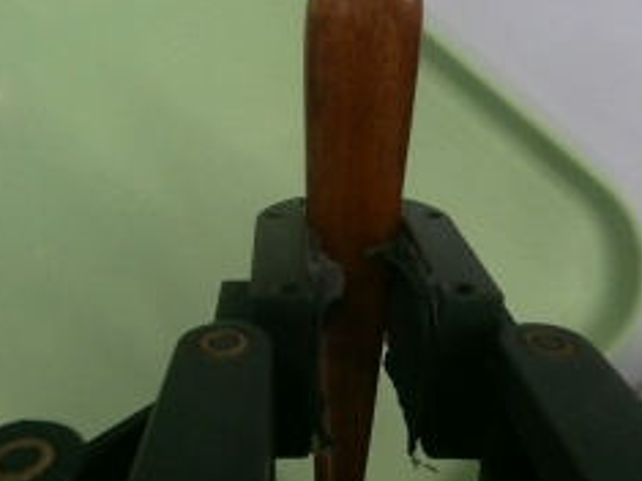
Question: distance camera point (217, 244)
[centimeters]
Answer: 19.5 centimeters

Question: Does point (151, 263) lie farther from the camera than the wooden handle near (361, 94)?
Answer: yes

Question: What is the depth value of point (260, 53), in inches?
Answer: 7.7 inches

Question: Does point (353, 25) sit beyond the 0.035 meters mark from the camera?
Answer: yes

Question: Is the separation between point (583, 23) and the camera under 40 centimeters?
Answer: yes

